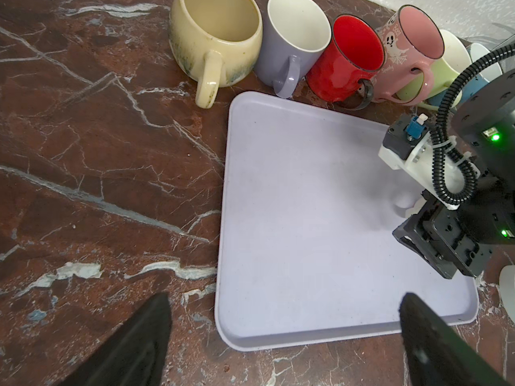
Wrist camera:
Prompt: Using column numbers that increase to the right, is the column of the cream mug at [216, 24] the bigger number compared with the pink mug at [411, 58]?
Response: No

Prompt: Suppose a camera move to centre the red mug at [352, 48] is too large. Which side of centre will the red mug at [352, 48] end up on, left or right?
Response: Left

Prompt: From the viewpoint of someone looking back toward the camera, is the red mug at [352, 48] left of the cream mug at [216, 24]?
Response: Yes

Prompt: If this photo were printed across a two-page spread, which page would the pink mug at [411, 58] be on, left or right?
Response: Right

